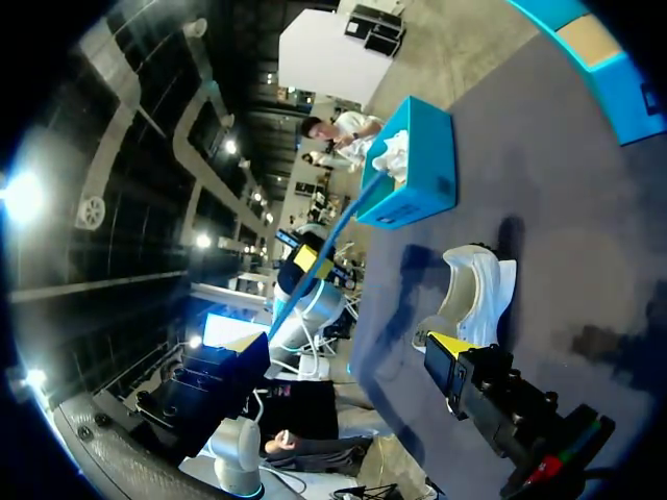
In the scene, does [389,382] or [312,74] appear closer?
[389,382]

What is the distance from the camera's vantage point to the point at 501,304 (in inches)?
11.00

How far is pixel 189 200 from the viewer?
4831 millimetres

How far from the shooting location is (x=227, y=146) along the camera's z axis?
5773mm

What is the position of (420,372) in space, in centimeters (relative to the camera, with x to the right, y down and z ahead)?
(17.9, 28.8, 46.8)

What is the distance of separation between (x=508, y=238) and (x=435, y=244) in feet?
0.748

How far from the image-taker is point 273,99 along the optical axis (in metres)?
5.520

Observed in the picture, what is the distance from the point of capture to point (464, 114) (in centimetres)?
43.3

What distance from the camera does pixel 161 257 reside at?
13.404ft

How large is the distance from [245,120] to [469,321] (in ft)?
27.631

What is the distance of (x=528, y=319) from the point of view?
0.238 m

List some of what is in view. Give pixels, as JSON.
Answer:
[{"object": "shoe", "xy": [473, 292]}]

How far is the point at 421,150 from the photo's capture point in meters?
0.446

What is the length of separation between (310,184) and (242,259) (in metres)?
3.436

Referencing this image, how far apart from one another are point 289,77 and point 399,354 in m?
6.778

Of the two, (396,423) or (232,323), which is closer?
(396,423)

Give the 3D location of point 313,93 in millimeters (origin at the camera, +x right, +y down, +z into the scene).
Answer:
(-1087, -5078, 5400)

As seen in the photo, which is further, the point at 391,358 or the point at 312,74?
the point at 312,74
